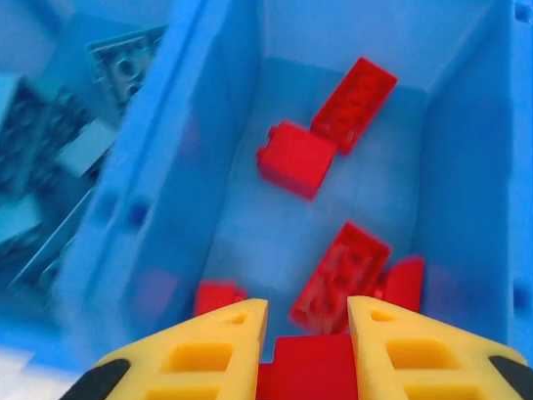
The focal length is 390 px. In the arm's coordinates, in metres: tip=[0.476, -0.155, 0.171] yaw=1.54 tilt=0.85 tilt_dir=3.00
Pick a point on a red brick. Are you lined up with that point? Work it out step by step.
Red brick: at (310, 375)
Where the gripper would land, going straight down: (307, 317)
Error right in the picture ≈ -0.002 m
Error up in the picture ≈ -0.011 m
Picture right, in the arm's axes = (cos(yaw), sin(yaw)) = (cos(1.54), sin(1.54)) = (0.031, 1.000)
Picture up, in the arm's axes = (-sin(yaw), cos(yaw)) = (-1.000, 0.031)
Move = error right · picture right + error up · picture up = -0.002 · (0.031, 1.000) + (-0.011) · (-1.000, 0.031) = (0.011, -0.002) m
Goal = tip + move = (0.476, -0.155) + (0.011, -0.002) = (0.487, -0.157) m
Distance to move = √(0.011² + (-0.002)²) = 0.011 m
Lined up (within 0.02 m)? 0.011 < 0.02, so yes
